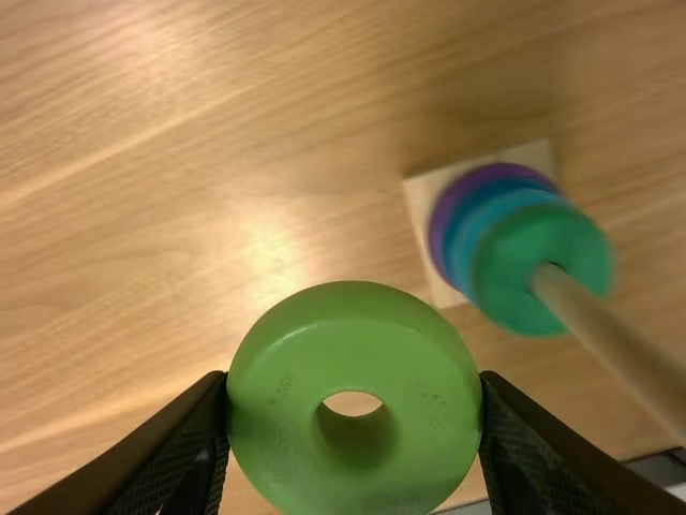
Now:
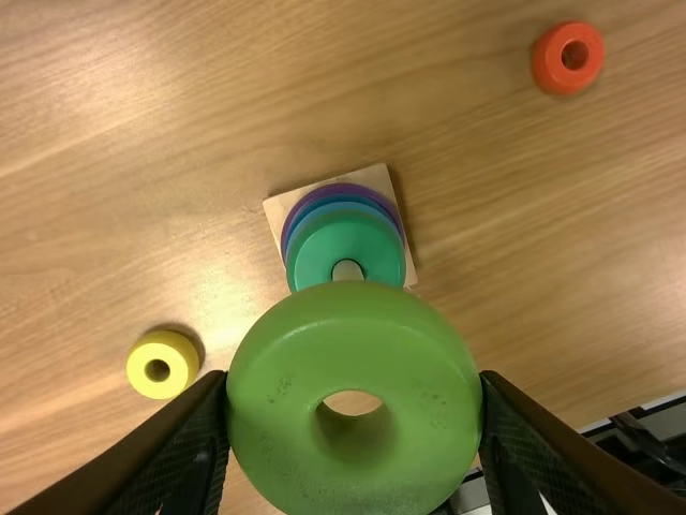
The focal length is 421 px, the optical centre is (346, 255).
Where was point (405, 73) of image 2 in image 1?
[579, 26]
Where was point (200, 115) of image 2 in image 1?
[333, 80]
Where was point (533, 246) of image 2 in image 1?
out of view
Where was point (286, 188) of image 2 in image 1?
[431, 165]
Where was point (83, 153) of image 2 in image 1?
[200, 127]
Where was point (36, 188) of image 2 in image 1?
[151, 165]
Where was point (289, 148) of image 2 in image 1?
[433, 119]
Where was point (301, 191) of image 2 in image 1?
[449, 171]
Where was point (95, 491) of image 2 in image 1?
on the gripper
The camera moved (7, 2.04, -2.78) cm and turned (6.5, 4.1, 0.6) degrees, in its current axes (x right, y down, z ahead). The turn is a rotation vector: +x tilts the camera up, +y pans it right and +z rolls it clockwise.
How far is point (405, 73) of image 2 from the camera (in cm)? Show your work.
Match in image 1: (579, 26)
Lens distortion: small
Without the rotation = (579, 26) rotated by (-6.5, -4.1, -0.6) degrees = (528, 89)
Parallax in x = 528 − 405 = 123 px
Pixels from centre = 528 − 346 = 182 px
Depth = (focal length × move right − pixels from centre × move ahead) ÷ parallax = (421 × 7 − 182 × (-2.78)) ÷ 123 = (2947 − (-505.96)) ÷ 123 = 3452.96 ÷ 123 = 28.1 cm
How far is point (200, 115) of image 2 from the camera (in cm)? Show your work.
Match in image 1: (333, 80)
Lens distortion: small
Without the rotation = (333, 80) rotated by (-6.5, -4.1, -0.6) degrees = (302, 133)
Parallax in x = 302 − 200 = 102 px
Pixels from centre = 302 − 346 = -44 px
Depth = (focal length × move right − pixels from centre × move ahead) ÷ parallax = (421 × 7 − (-44) × (-2.78)) ÷ 102 = (2947 − 122.32) ÷ 102 = 2824.68 ÷ 102 = 27.7 cm
